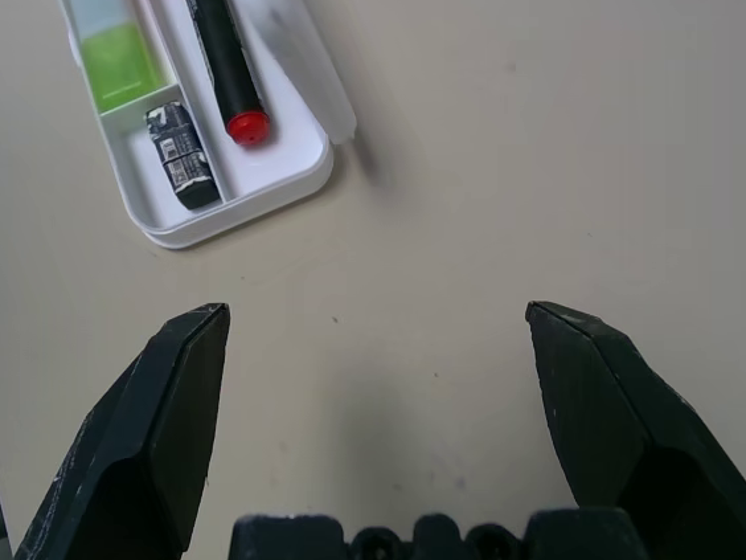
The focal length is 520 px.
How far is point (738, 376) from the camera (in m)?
0.18
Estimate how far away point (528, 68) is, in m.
0.22
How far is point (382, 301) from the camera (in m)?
0.20
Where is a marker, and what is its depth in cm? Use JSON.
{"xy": [245, 117], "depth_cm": 21.2}
